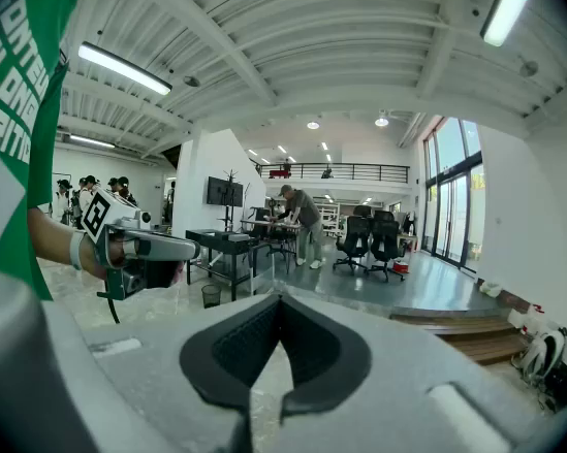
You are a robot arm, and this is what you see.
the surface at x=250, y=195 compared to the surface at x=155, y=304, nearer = surface at x=155, y=304
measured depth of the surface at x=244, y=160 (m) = 4.8
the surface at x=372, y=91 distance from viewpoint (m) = 1.3
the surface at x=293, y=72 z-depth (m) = 1.4
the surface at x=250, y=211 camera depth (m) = 5.3
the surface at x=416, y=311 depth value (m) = 1.4
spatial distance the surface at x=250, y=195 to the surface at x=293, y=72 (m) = 4.2
